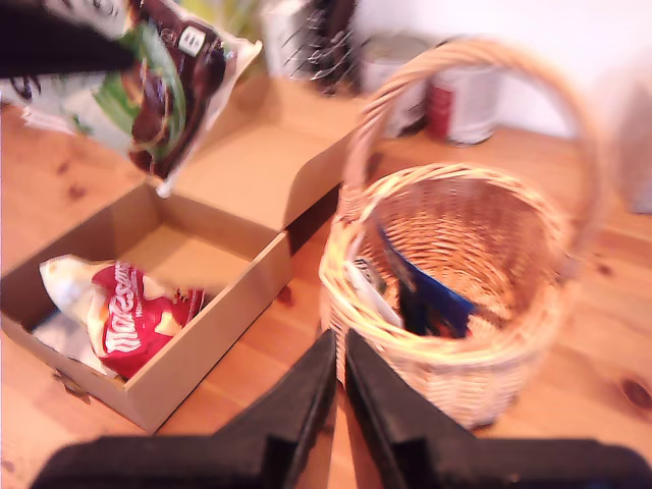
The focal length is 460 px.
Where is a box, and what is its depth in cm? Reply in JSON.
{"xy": [268, 160], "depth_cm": 57.5}
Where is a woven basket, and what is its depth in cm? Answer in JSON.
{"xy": [479, 229], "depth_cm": 45.0}
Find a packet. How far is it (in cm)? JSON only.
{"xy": [129, 313], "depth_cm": 41.3}
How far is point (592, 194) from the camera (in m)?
0.288
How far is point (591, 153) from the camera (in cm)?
27.7
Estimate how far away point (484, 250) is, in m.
0.457
